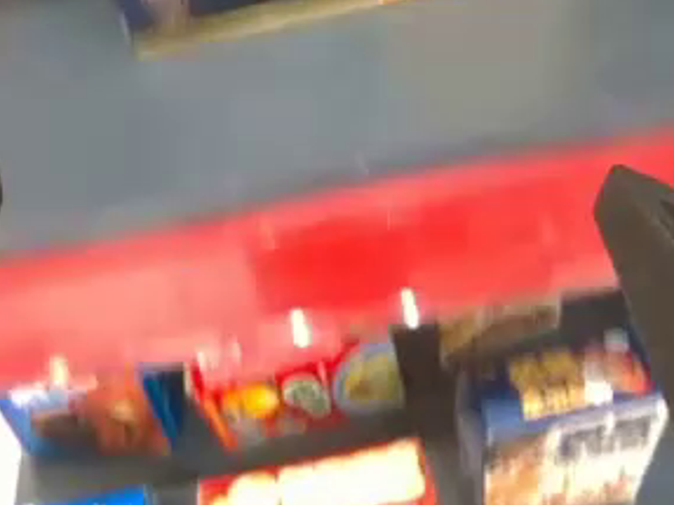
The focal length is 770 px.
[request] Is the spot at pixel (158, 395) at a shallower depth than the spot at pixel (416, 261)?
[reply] No
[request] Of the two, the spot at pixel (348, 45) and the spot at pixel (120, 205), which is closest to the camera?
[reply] The spot at pixel (120, 205)
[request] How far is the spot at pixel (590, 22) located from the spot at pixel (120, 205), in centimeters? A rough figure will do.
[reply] 16 cm
